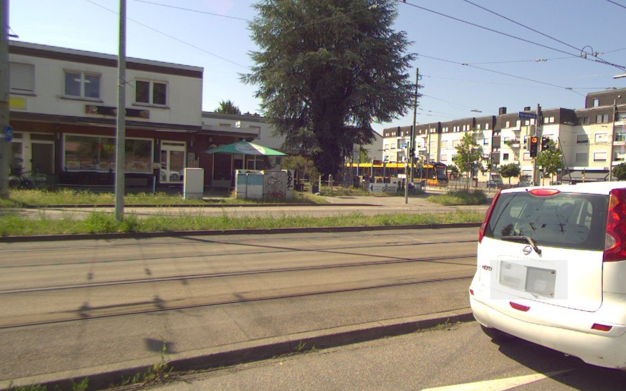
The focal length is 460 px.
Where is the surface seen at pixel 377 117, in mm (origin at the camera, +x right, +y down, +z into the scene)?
(5499, -6280, 38299)

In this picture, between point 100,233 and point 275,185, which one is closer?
point 100,233

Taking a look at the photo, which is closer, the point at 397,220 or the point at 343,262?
the point at 343,262

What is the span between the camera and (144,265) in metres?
7.19

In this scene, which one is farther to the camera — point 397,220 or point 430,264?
point 397,220

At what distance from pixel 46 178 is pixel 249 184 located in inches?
347

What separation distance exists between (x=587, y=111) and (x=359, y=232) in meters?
70.0

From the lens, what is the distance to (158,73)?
2647cm

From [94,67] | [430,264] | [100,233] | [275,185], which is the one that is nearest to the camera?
[430,264]

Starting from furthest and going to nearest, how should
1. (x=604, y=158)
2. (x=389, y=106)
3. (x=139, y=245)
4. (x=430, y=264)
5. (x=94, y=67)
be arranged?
(x=604, y=158) → (x=389, y=106) → (x=94, y=67) → (x=139, y=245) → (x=430, y=264)

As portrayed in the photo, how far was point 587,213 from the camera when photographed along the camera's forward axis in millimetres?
3160

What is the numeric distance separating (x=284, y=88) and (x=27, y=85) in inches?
643

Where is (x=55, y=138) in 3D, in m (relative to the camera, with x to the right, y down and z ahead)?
(-13.82, -2.98, 26.53)

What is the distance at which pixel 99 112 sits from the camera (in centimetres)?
2550

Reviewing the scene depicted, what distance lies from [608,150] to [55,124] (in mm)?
61190

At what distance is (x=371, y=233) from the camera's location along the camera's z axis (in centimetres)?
1123

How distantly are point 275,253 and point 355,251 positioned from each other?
1.49m

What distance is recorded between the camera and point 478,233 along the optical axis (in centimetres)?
414

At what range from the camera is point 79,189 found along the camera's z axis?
22.7 metres

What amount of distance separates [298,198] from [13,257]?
1593 cm

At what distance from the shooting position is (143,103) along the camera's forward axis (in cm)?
2631

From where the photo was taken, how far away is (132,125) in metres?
28.0

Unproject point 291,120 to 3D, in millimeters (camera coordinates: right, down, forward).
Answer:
(-1713, -6268, 40042)
